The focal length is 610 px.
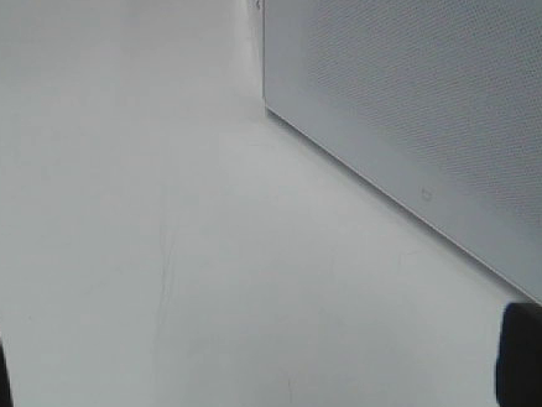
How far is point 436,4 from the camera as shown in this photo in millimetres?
352

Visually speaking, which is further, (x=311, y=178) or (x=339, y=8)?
(x=311, y=178)

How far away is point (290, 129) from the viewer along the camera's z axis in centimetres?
54.3

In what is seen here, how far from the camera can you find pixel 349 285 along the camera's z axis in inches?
17.18

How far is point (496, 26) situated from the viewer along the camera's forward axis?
0.330 meters

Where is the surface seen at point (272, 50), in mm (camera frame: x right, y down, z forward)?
(1, -125, 497)

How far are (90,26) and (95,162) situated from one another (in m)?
0.205

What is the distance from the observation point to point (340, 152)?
0.499m

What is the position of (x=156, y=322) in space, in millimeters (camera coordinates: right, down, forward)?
(-79, 82, 419)

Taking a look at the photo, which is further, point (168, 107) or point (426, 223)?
point (168, 107)

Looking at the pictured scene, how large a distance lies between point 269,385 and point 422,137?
0.631ft

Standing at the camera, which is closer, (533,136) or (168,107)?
(533,136)

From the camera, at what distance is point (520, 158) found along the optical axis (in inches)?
14.20

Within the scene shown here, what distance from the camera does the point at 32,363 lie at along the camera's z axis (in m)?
0.400

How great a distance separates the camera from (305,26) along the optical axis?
45.3 cm

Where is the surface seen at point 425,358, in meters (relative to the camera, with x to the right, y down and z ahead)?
(0.100, 0.100, 0.399)

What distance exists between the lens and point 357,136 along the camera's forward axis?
47.2cm

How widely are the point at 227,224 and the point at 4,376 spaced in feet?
1.163

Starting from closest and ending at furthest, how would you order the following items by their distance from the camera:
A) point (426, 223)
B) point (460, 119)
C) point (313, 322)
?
point (460, 119), point (313, 322), point (426, 223)

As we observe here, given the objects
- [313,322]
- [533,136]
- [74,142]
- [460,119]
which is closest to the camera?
[533,136]

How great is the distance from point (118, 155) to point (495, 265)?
31.4cm

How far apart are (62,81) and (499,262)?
0.427 metres

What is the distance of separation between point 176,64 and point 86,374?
0.325 m
